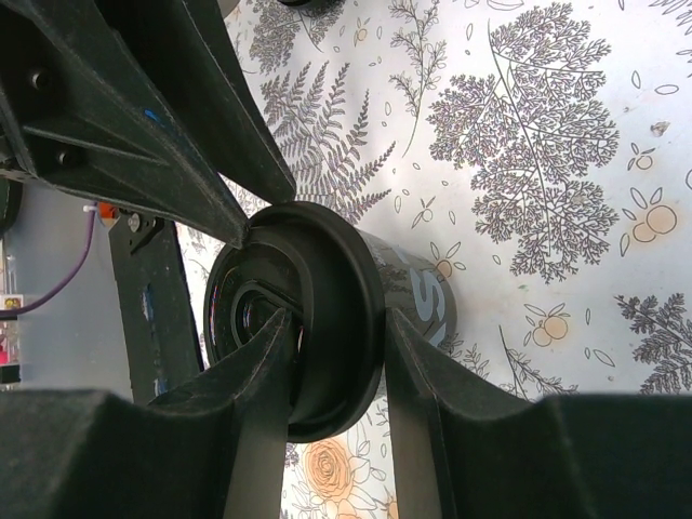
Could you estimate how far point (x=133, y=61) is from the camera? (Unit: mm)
126
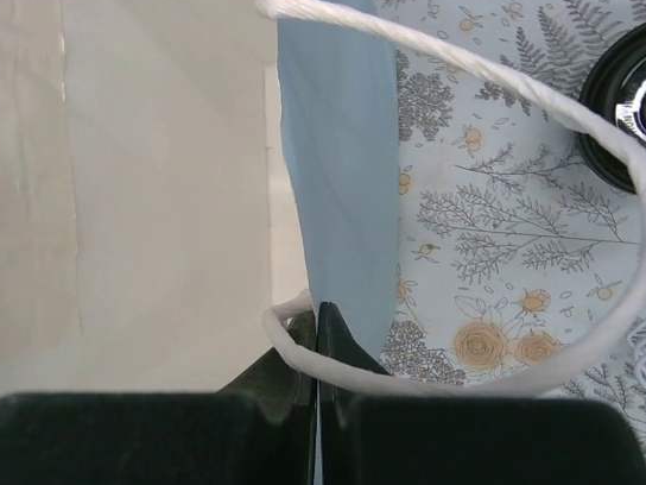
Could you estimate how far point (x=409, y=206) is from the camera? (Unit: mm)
374
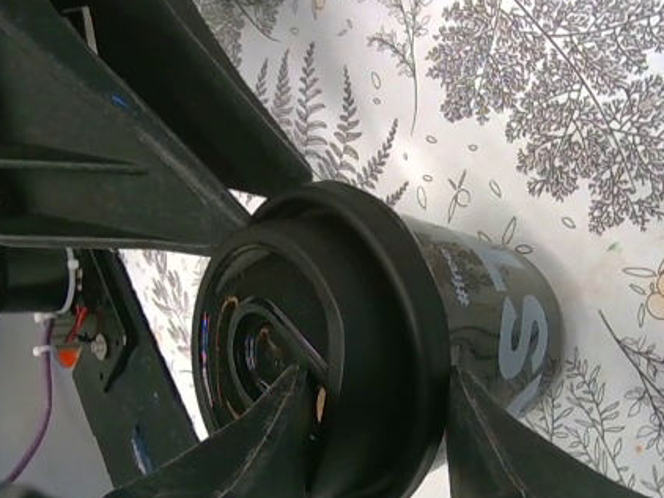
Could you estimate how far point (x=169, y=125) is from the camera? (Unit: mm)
214
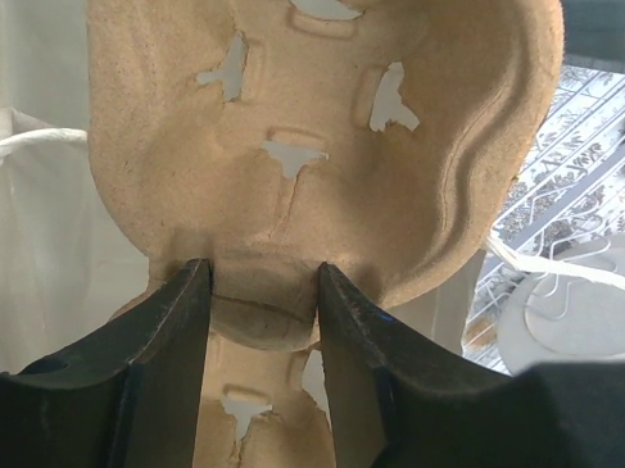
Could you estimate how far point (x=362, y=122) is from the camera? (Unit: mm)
156
